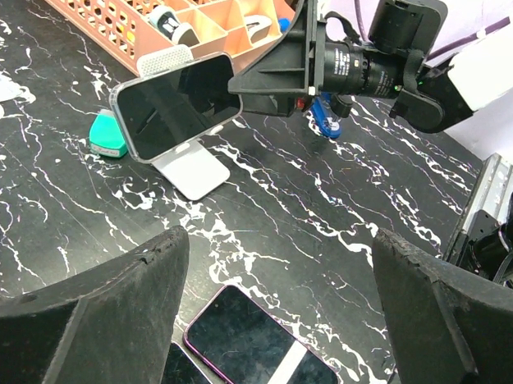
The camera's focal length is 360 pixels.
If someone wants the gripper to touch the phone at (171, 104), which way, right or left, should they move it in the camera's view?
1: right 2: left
2
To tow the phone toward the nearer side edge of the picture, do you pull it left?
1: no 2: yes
2
